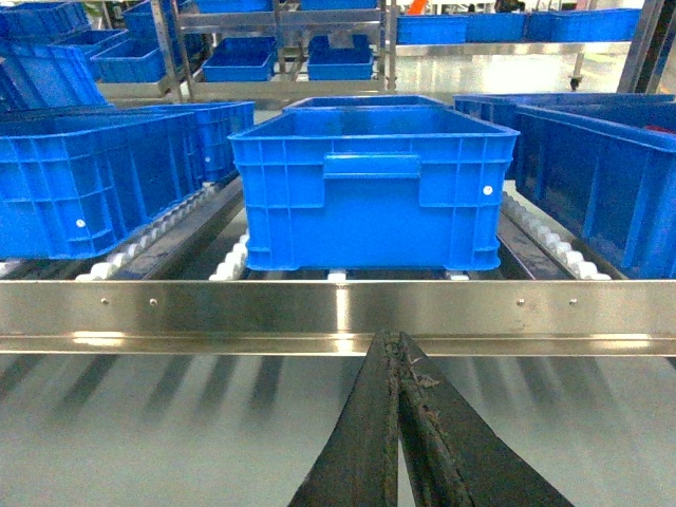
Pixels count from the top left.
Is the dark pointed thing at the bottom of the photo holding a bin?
No, it isn't holding any bin.
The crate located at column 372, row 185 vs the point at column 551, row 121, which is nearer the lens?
The crate located at column 372, row 185 and the point at column 551, row 121 differ in depth, and the closer of them is the crate located at column 372, row 185.
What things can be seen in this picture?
Blue plastic bins, a metal rack with white rollers, more blue bins on shelves behind, and a dark pointed gripper or tool at the bottom.
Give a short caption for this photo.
Blue bins on a metal roller rack
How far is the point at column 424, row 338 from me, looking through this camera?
In this image, the depth of the point at column 424, row 338 is roughly 477 mm.
